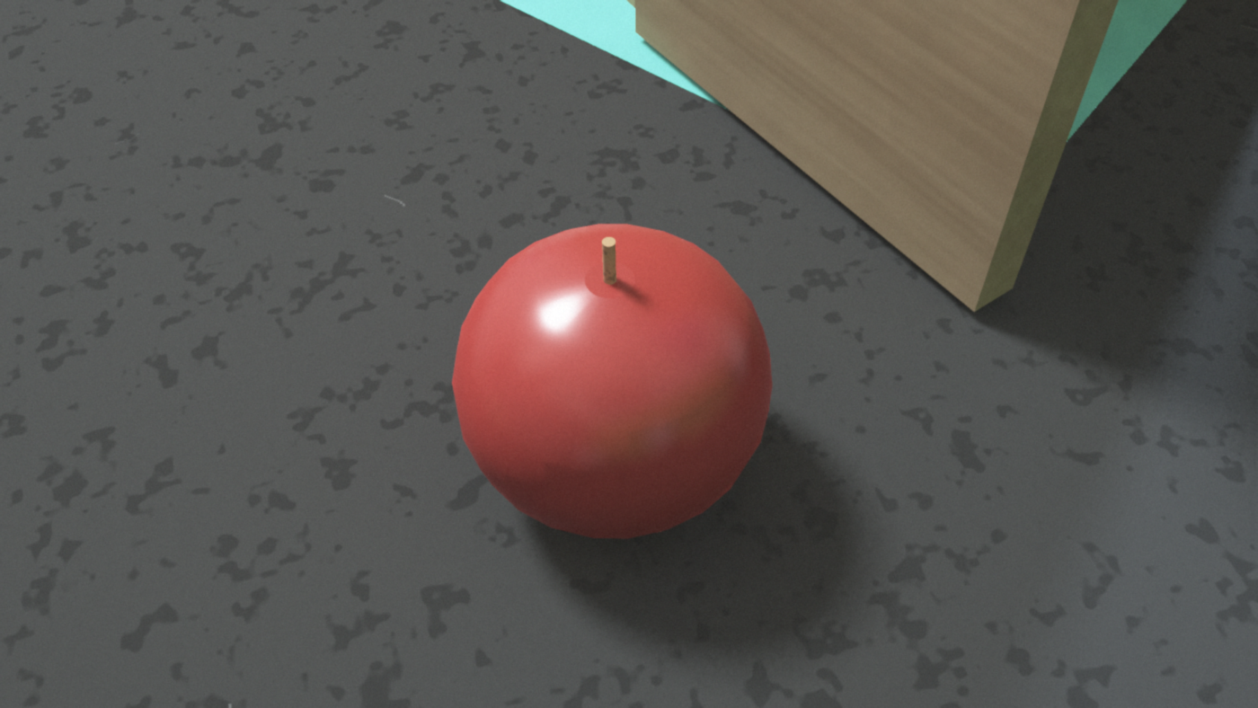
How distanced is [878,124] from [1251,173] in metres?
0.122

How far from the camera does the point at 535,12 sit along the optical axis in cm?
38.0

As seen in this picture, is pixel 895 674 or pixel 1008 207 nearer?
pixel 895 674

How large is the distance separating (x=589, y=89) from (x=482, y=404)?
164 millimetres

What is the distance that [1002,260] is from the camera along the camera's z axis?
0.279m

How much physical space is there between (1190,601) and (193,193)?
275 millimetres

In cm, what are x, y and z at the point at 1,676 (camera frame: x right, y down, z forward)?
(-12.8, 6.6, 23.3)

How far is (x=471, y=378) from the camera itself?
0.222 m

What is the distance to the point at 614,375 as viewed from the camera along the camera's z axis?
0.209 m

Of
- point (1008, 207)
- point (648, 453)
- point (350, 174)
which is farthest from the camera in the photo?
point (350, 174)

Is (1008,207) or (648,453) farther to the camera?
(1008,207)

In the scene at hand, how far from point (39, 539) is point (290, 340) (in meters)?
0.073

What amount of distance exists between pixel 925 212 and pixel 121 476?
20.4cm

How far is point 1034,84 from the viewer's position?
23.9 cm

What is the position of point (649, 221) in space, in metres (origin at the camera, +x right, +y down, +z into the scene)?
(0.006, -0.037, 0.316)

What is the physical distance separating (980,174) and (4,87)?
0.295m

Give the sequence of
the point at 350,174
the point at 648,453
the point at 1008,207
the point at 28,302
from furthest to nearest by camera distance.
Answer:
the point at 350,174
the point at 28,302
the point at 1008,207
the point at 648,453

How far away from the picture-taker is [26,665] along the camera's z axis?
234 millimetres

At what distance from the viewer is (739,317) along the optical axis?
22.4 cm

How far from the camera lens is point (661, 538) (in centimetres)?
25.2

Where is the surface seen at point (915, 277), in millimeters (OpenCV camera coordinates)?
(76, -20, 302)

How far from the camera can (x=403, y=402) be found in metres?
0.277
